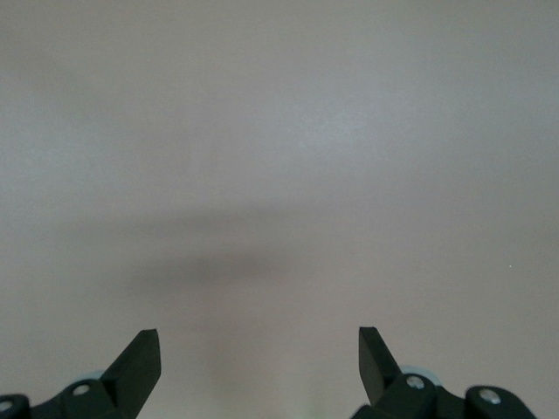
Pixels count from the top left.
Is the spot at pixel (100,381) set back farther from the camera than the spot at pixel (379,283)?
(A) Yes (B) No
(B)

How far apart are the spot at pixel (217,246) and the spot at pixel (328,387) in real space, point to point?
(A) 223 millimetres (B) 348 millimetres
(B)

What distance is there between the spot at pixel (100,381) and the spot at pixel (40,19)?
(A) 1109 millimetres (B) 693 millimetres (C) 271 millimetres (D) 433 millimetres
(B)

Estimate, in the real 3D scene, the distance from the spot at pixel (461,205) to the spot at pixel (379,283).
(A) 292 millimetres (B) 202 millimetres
(B)

